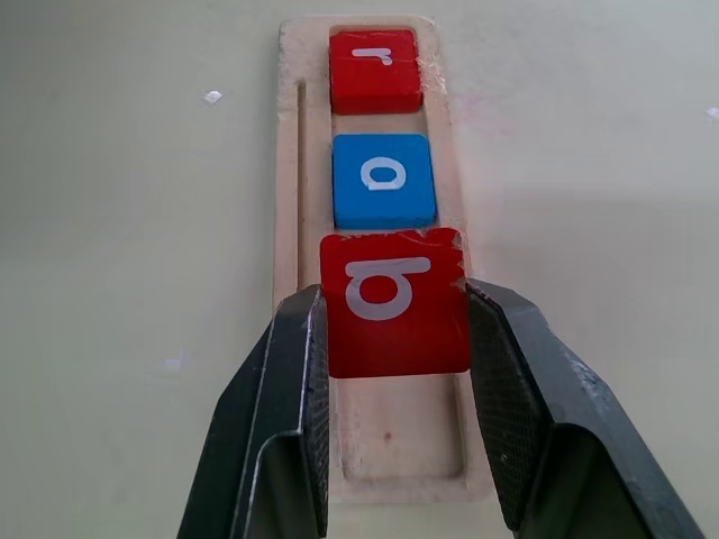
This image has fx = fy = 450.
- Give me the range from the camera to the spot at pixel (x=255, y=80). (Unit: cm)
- Approximately 15.8 centimeters
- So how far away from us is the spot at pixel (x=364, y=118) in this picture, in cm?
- Approximately 15.2 centimeters
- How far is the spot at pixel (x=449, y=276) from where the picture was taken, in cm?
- Approximately 9.8 centimeters
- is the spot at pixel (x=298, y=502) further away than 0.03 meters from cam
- Yes
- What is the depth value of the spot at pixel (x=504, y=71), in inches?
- Approximately 6.2 inches
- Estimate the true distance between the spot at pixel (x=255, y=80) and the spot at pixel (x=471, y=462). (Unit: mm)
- Approximately 141 millimeters
